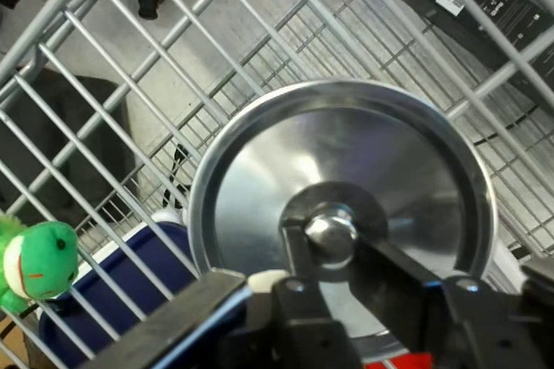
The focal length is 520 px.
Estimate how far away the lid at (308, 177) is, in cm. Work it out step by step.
Physical span ~ 10.2 cm
Edges: (195, 177), (488, 178)
Apparent span = sqrt((488 - 195)**2 + (178 - 177)**2) = 293 px
Depth = focal length * physical span / apparent span = 520 * 10.2 / 293 = 18.1 cm
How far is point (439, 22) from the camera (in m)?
0.655
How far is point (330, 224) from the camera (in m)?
0.174
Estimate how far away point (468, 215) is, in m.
0.182
